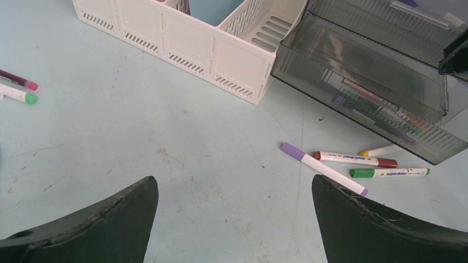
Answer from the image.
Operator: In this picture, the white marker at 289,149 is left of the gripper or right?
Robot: Right, I think.
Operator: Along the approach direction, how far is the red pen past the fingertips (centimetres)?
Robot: Close to 20.2 cm.
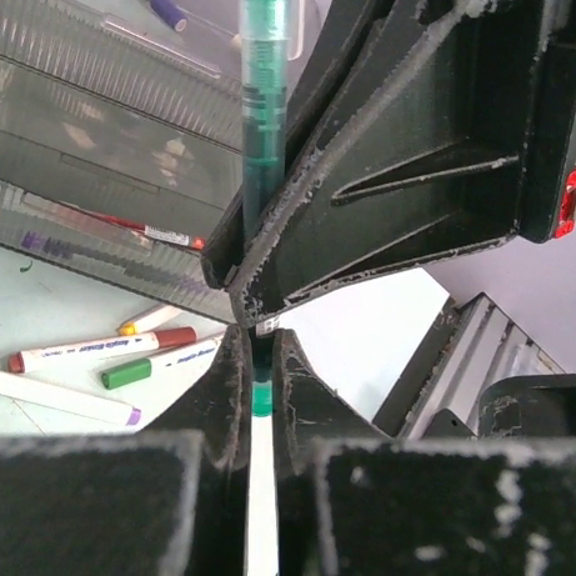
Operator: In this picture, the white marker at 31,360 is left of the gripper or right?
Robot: Left, I think.
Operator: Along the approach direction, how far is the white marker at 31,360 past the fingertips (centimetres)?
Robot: Close to 7.9 cm.
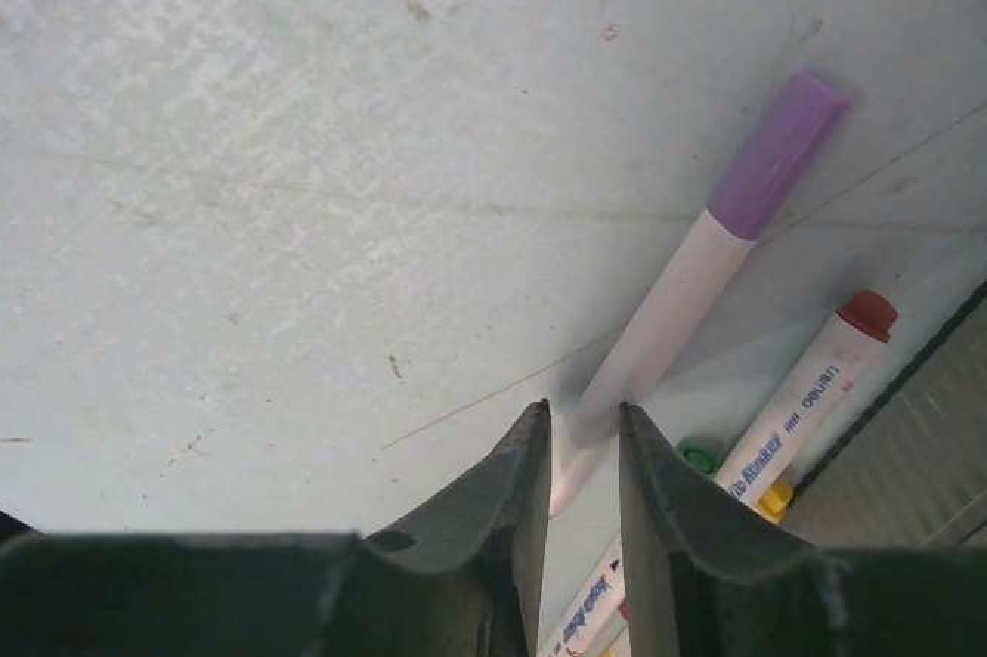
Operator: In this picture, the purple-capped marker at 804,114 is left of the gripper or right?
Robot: Right, I think.
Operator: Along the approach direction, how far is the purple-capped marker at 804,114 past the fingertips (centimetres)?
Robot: Close to 2.5 cm.
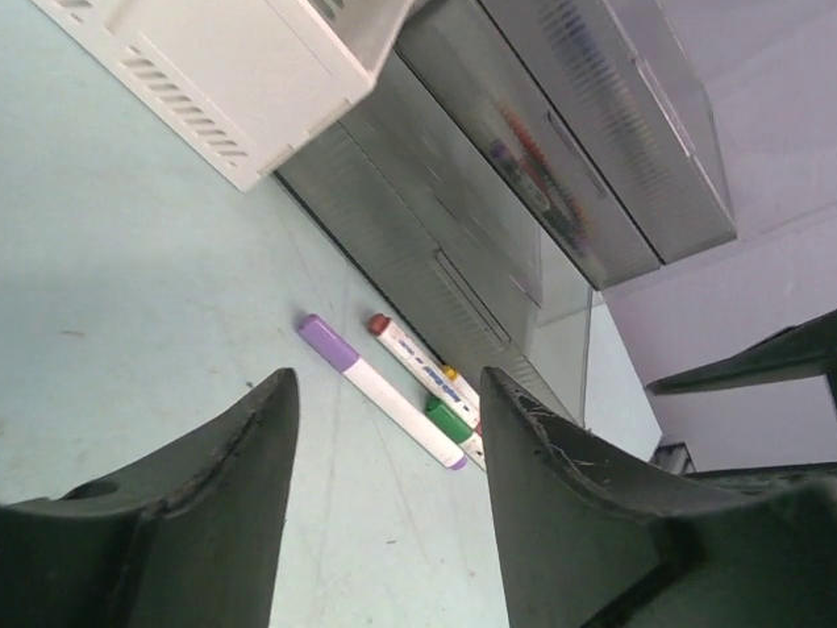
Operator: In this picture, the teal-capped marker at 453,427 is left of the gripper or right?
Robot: Right, I think.
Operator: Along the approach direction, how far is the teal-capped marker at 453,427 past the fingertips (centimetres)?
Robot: Close to 7.4 cm.
